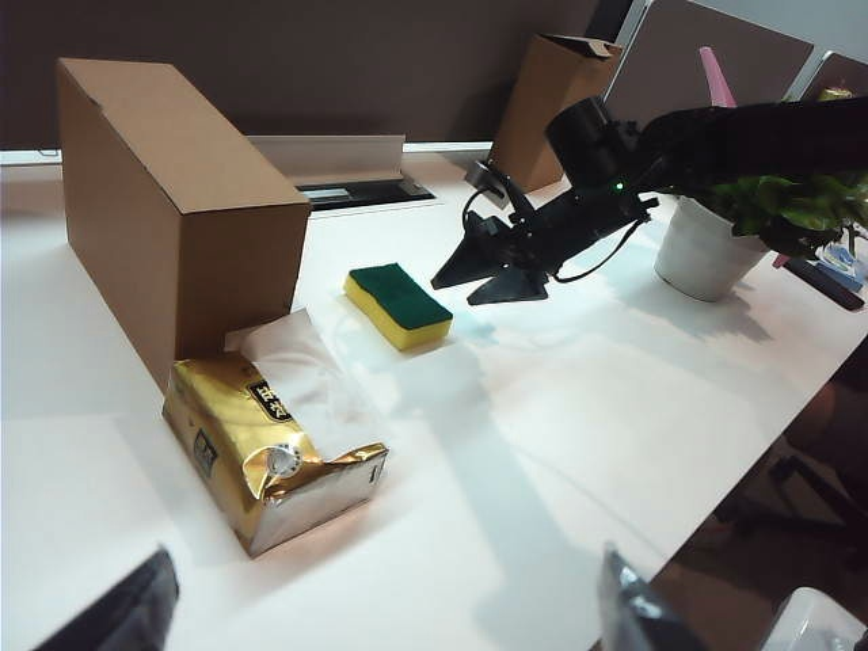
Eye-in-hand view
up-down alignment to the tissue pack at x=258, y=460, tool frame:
down: 18 centimeters
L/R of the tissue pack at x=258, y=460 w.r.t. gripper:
left
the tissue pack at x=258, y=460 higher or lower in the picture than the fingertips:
higher
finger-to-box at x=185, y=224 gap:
33 centimeters
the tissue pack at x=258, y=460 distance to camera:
39 centimeters
